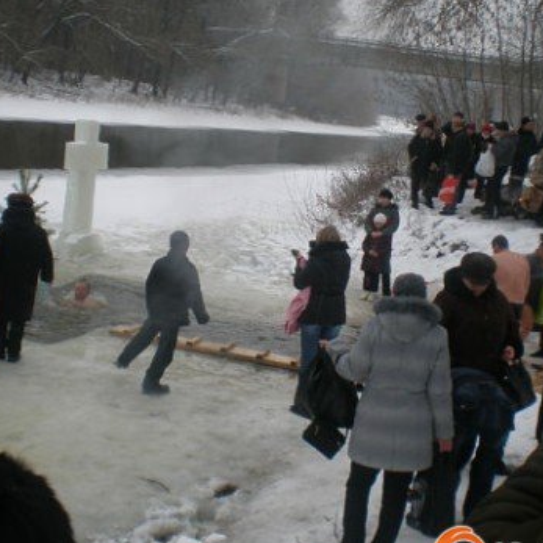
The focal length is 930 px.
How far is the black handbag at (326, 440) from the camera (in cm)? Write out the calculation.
Edge pixels: (307, 424), (341, 450)
Real size ~ 23.0 cm
Size in the image = sqrt((341 - 307)**2 + (450 - 424)**2) = 43 px
Depth = focal length * real size / size in the image = 930 * 23.0 / 43 = 497.4 cm
